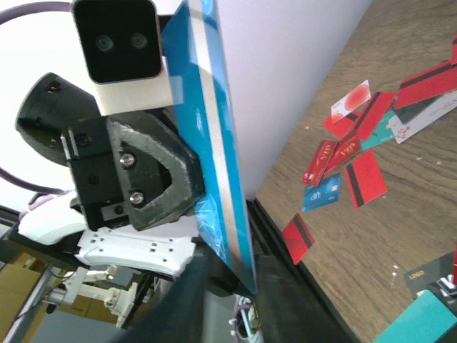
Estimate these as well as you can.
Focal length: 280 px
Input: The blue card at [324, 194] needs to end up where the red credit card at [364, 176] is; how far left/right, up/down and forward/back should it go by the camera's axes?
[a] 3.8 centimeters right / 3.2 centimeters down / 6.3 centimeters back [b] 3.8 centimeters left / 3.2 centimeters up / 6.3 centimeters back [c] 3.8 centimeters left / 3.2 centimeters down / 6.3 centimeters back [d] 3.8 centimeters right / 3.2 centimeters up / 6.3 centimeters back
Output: d
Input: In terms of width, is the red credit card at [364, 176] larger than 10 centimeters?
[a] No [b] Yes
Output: a
